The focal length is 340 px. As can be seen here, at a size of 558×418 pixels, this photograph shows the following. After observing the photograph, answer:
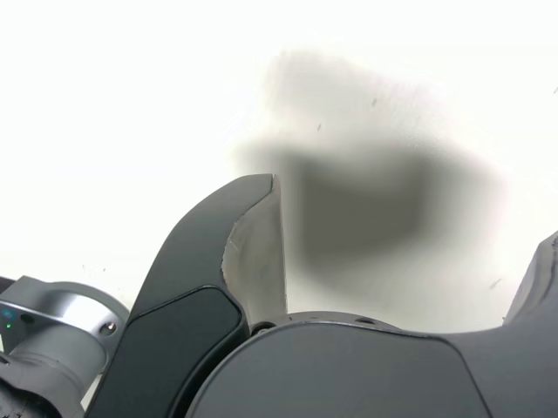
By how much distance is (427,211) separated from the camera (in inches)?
8.59

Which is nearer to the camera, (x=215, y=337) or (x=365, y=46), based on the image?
(x=215, y=337)

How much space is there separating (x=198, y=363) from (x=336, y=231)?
0.595ft

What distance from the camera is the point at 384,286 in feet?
0.823

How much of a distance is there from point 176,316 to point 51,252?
0.846 feet

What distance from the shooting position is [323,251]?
0.242 meters

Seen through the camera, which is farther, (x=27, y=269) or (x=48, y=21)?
(x=27, y=269)

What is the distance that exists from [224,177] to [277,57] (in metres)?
0.080

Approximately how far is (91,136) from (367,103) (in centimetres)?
17.4

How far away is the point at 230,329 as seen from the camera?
2.56 inches

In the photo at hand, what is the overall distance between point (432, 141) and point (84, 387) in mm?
306

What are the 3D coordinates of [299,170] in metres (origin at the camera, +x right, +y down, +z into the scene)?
(0.015, -0.025, 0.214)

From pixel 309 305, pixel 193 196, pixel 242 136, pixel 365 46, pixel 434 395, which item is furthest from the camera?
pixel 309 305

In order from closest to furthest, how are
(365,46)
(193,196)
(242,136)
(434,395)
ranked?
(434,395) < (365,46) < (242,136) < (193,196)

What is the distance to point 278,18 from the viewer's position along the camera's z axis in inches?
6.90

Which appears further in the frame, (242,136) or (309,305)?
(309,305)

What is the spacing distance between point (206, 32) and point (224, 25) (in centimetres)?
1.1

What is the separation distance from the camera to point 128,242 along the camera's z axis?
25.7 centimetres

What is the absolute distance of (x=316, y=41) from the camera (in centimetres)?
17.8

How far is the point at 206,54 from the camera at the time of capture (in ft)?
0.615

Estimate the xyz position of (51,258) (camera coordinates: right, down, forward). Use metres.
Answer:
(-0.182, 0.039, 0.273)

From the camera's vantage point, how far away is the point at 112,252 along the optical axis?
0.263 m

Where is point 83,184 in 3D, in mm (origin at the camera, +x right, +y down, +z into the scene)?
(-135, -18, 236)
